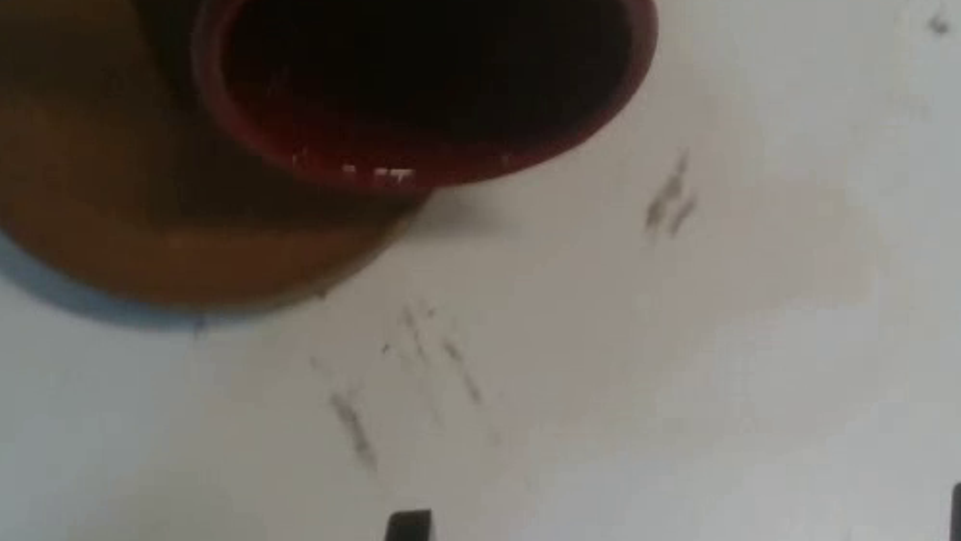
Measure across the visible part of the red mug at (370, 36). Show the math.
Physical size ≈ 9.8 cm
Opposite edges: (193, 36), (657, 36)
Size in the image = 657 - 193 = 464 px
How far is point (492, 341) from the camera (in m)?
0.324
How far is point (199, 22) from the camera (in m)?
0.236
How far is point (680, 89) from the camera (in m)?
0.350
